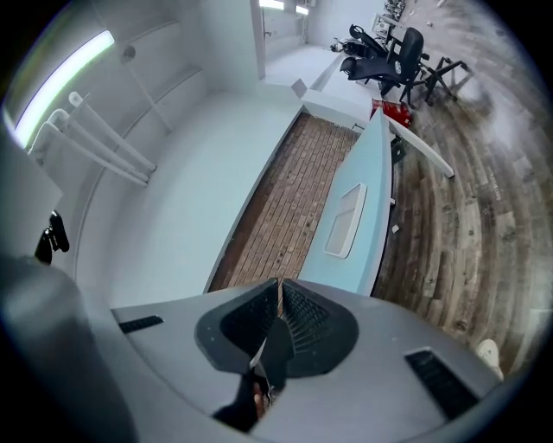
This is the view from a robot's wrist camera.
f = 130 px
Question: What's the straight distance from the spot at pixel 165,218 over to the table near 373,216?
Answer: 1.7 m

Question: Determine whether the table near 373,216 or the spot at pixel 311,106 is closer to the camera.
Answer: the table near 373,216

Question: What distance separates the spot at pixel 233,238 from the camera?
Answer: 1.2 m

